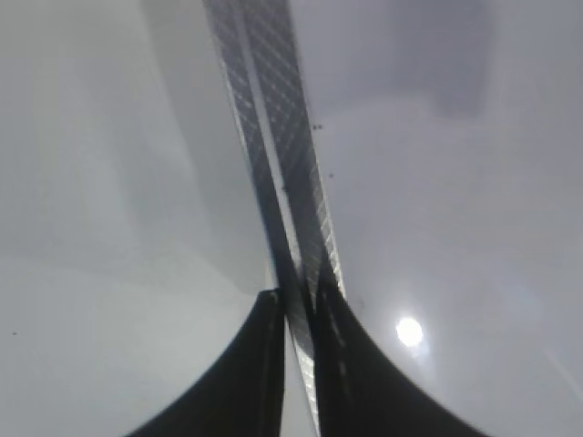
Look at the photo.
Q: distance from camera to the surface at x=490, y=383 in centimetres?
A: 16.3
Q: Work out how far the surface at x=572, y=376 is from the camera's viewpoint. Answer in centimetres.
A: 16.3
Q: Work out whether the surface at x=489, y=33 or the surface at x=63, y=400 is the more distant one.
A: surface at x=63, y=400
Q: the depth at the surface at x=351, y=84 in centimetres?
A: 12.4
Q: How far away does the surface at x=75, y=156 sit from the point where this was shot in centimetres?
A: 12.8
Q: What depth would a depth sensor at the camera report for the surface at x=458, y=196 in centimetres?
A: 13.7
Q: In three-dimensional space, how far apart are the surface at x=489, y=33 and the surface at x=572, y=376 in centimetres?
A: 12.6
